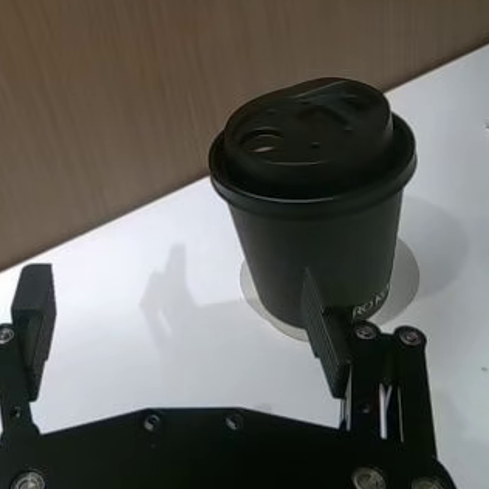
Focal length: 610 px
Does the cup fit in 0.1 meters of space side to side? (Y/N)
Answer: Y.
